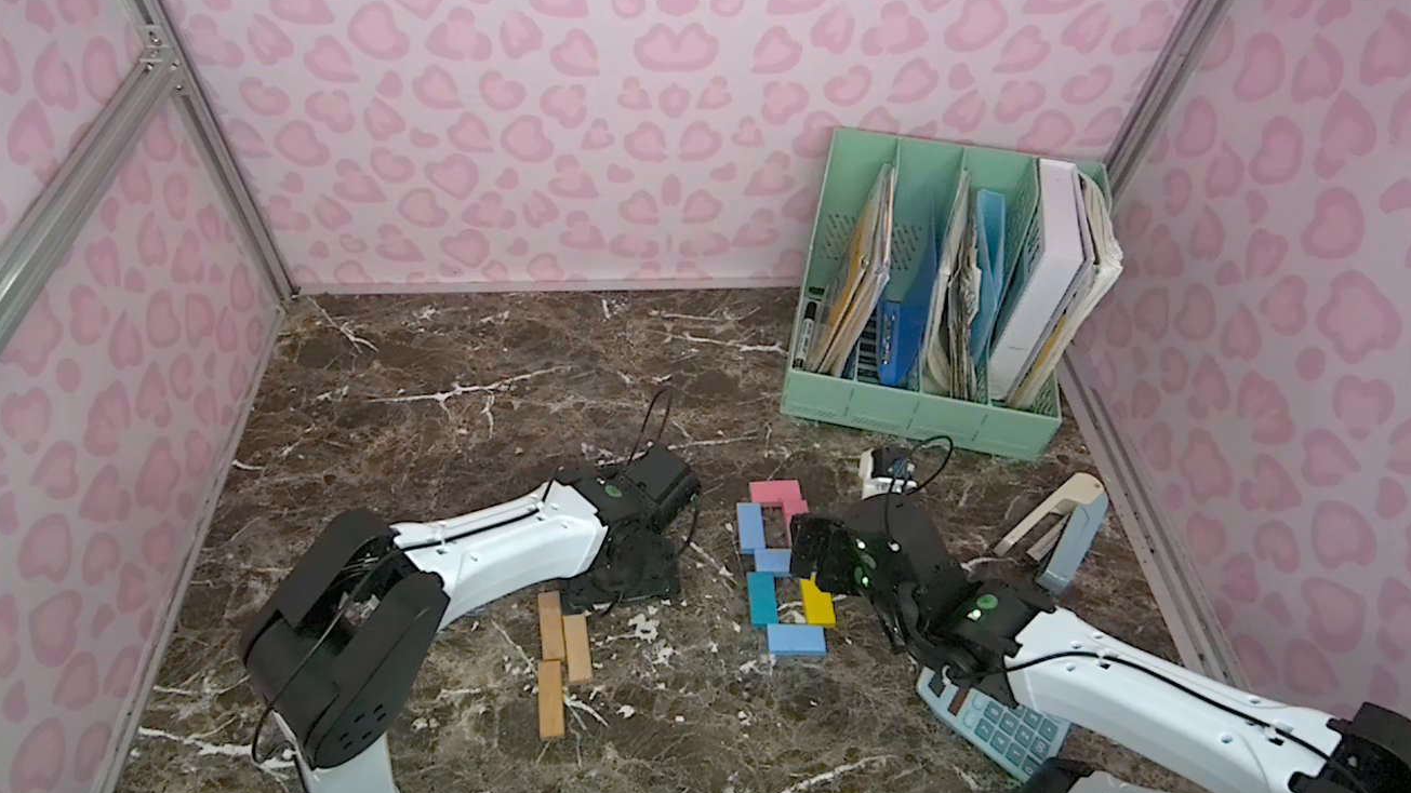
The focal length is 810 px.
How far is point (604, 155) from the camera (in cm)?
110.7
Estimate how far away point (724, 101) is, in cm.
104.5
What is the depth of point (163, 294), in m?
0.99
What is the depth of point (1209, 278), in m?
0.97
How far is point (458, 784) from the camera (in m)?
0.80
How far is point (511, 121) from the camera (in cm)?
107.0
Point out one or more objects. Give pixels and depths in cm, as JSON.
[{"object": "teal block", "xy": [761, 587], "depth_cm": 92.0}, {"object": "wooden block", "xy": [551, 689], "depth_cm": 85.2}, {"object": "blue block", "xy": [750, 514], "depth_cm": 97.7}, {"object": "blue block", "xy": [783, 639], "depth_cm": 88.0}, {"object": "blue mesh folder", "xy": [900, 349], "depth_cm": 114.4}, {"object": "white binder folder", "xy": [1055, 265], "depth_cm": 89.8}]
